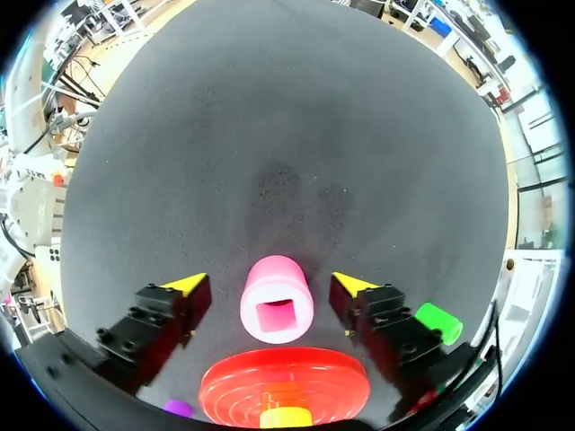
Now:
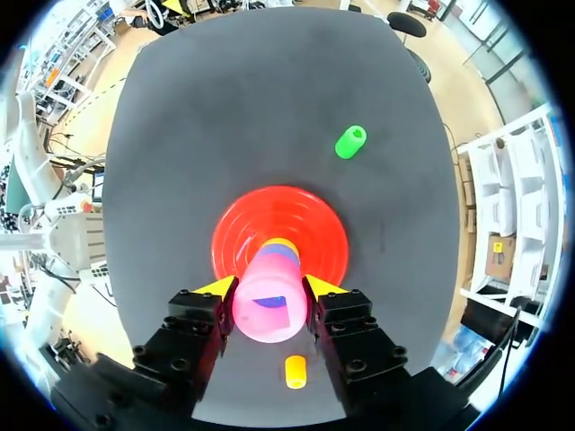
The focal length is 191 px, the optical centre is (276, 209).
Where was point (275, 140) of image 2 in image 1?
hidden
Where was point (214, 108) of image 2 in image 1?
[282, 155]
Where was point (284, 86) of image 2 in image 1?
[412, 182]
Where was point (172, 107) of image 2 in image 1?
[201, 101]
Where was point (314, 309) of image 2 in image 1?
on the gripper
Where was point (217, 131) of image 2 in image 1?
[272, 217]
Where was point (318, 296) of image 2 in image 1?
on the gripper
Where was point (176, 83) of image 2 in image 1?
[228, 59]
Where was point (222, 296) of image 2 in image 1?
on the gripper
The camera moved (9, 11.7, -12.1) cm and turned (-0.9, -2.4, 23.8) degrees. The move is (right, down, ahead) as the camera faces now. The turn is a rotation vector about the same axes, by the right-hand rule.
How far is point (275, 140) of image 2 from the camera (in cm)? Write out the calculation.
Same point in image 1: hidden, so can't triangulate
Depth by eye ≈ 24.4 cm
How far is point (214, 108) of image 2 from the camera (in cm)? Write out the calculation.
Same point in image 1: (282, 155)
Lens distortion: too large to triangulate
Depth by eye ≈ 25.4 cm
